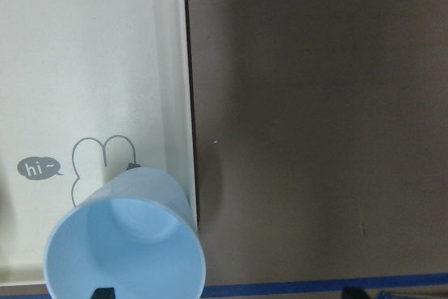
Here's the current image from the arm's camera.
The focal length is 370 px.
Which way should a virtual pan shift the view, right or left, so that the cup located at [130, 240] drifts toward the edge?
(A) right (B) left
(A)
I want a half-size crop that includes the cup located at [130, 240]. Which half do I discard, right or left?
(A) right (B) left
(A)
